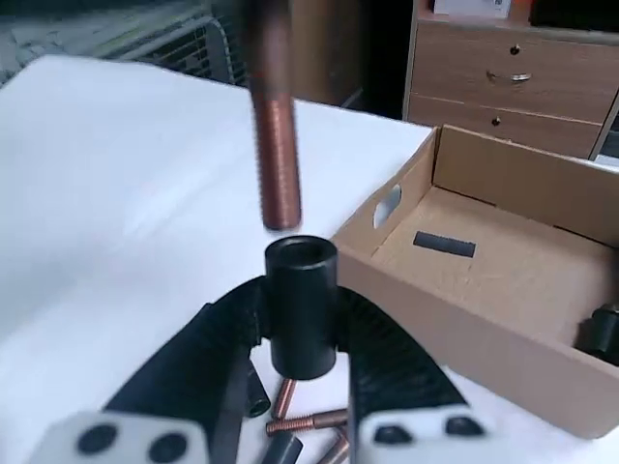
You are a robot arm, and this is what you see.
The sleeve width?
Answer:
around 0.8 in
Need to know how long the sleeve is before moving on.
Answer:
around 1.7 in
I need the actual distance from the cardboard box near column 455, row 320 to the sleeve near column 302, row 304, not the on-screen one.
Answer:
around 6.6 in
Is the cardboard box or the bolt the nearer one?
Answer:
the bolt
